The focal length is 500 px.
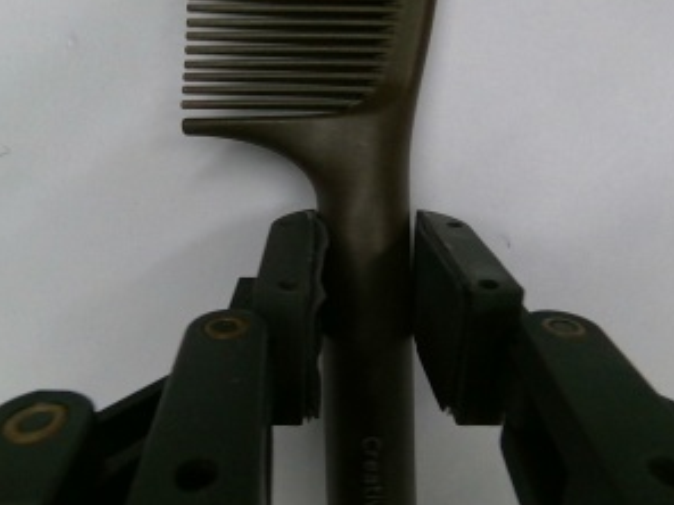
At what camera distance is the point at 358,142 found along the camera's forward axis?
0.086 metres

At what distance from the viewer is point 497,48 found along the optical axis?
105mm

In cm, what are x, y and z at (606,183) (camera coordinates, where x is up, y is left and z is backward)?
(1.5, -5.8, -10.6)

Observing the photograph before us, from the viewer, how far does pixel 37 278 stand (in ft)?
0.363

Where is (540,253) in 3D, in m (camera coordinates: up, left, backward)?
(0.000, -0.044, -0.108)

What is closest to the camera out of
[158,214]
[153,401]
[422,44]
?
[153,401]

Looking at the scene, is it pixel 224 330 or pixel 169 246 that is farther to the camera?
pixel 169 246

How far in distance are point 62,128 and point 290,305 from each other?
7.4cm

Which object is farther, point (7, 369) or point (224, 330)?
point (7, 369)

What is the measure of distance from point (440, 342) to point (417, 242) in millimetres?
20

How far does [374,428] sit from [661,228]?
0.076 m

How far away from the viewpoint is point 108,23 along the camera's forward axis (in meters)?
0.106

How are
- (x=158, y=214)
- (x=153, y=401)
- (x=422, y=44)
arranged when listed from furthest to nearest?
1. (x=158, y=214)
2. (x=422, y=44)
3. (x=153, y=401)

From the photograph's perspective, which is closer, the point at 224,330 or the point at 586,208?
the point at 224,330

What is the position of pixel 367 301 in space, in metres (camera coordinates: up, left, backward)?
(-0.009, -0.005, -0.088)

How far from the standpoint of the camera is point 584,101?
10.5 cm

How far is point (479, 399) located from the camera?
0.249ft

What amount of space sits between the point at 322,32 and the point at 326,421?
0.070 m

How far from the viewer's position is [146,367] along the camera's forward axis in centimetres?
11.2

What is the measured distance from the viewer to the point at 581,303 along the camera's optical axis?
109 millimetres

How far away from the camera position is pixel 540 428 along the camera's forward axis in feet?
0.215

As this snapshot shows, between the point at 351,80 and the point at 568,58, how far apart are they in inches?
1.99
